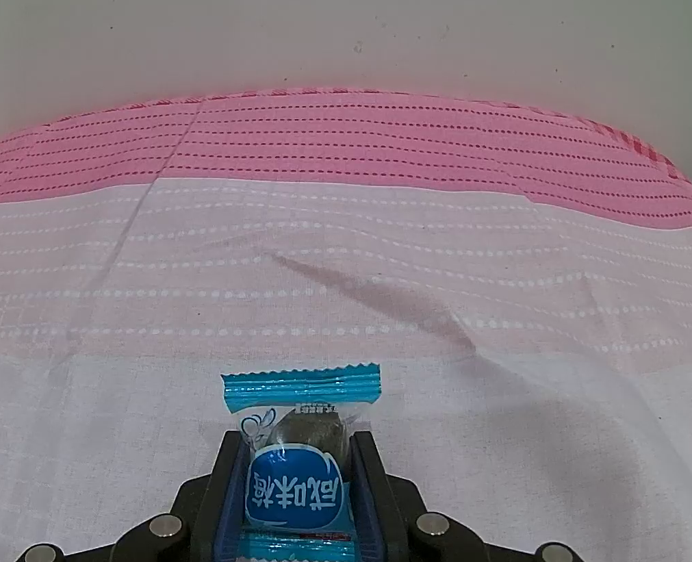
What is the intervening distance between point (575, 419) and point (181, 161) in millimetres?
307

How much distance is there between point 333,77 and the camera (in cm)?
37.5

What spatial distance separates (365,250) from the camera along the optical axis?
0.810ft

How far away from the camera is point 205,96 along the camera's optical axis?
0.37m

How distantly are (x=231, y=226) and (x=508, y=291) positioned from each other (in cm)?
16.9

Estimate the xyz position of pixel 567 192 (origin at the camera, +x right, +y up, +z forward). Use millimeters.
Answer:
(192, 82, 326)

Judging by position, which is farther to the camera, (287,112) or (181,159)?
(287,112)

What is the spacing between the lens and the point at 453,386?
18.9 cm

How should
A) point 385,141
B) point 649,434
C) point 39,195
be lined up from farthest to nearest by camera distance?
point 385,141 → point 39,195 → point 649,434

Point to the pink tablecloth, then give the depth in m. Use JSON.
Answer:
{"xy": [300, 284], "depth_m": 0.221}

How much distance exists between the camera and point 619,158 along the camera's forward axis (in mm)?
352

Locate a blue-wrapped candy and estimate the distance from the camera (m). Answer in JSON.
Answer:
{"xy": [298, 469], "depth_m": 0.104}

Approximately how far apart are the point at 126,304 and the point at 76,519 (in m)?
0.11

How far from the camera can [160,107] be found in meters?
0.36

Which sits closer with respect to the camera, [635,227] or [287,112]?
[635,227]

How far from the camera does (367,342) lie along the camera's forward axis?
0.20 m

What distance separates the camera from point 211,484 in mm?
89

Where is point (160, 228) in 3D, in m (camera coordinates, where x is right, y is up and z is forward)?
(-0.112, 0.035, 0.242)

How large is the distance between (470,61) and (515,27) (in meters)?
0.06
